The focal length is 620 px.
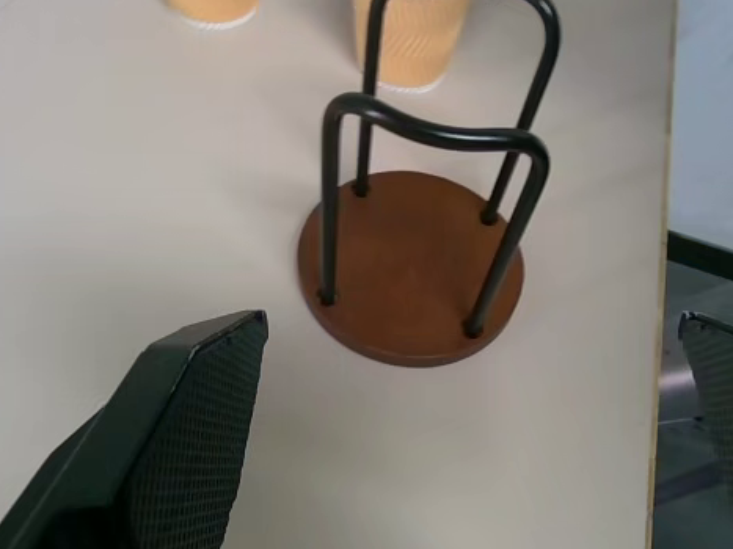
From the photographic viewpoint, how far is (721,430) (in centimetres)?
8.9

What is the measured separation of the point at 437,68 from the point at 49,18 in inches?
9.04

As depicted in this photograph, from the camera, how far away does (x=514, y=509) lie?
231mm

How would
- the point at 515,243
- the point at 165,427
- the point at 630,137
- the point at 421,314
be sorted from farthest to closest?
1. the point at 630,137
2. the point at 421,314
3. the point at 515,243
4. the point at 165,427

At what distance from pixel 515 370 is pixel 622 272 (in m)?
0.081

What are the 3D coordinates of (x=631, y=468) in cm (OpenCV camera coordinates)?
(10.8, 7.9, 24.3)

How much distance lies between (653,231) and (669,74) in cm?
13.7

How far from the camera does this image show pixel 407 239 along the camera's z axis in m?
0.287

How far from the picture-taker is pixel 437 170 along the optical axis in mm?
326

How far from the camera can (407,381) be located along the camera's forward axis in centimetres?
25.7

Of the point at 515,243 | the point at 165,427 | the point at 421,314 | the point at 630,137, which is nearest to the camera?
the point at 165,427

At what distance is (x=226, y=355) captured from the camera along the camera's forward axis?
87 mm

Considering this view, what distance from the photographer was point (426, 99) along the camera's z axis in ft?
1.168

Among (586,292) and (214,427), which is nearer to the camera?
(214,427)

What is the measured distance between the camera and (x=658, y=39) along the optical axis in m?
0.402

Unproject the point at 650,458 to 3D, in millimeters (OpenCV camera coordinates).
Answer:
(117, 76, 246)

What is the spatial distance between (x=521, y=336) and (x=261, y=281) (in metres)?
0.119

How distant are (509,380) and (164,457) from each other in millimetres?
212

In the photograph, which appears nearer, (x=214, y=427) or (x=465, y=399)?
(x=214, y=427)

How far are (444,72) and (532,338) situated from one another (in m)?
0.176

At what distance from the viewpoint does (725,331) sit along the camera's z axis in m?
0.088

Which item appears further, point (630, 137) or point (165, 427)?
point (630, 137)

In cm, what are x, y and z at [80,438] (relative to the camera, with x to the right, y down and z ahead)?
(-3.1, 1.8, 6.9)
